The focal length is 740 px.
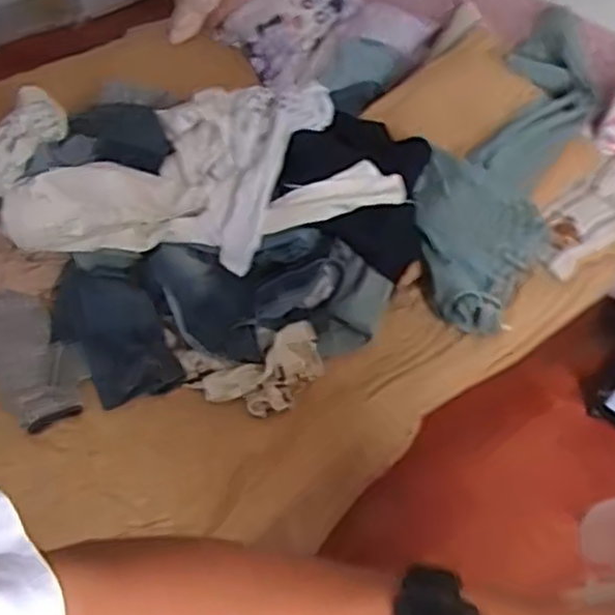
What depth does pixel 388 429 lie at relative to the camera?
1.401 m

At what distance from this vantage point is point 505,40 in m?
1.715

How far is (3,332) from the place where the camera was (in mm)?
1416

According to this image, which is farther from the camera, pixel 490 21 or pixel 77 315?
pixel 490 21

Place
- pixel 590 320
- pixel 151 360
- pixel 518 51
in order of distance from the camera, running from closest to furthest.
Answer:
1. pixel 151 360
2. pixel 518 51
3. pixel 590 320

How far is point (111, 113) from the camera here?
1567 millimetres

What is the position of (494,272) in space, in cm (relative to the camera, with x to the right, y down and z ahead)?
(36.6, -7.1, 150.7)

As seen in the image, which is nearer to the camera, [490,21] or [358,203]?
[358,203]

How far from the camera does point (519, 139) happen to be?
1549 mm

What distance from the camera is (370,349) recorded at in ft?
4.807

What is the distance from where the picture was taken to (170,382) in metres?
1.373

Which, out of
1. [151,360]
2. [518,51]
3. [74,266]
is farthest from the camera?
[518,51]

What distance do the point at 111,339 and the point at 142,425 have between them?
0.557 ft

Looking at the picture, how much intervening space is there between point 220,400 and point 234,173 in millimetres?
450

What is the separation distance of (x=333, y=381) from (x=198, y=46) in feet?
3.706

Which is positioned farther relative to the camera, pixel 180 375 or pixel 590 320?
pixel 590 320

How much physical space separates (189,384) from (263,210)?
1.183 ft

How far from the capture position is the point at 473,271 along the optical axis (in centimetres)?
150.3

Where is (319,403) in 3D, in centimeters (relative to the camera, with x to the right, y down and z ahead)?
(1.9, 17.1, 136.9)

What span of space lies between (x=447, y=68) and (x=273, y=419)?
3.108 ft

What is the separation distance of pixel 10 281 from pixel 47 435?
34.6cm

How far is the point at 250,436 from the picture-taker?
4.494ft

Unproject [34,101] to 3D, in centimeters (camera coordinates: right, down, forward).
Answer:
(-61.3, -46.1, 159.5)
